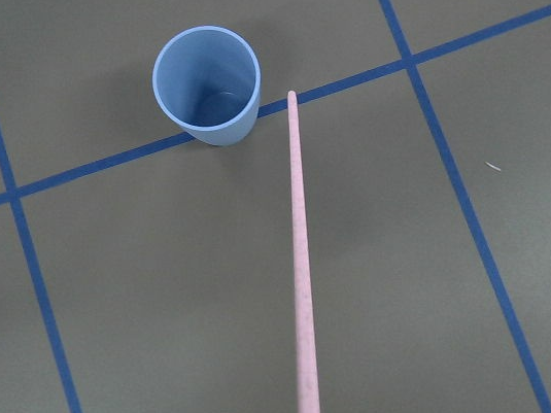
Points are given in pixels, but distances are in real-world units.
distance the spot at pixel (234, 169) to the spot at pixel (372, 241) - 14.4 cm
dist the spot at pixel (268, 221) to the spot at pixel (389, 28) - 22.0 cm
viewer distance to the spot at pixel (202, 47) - 37.6 cm
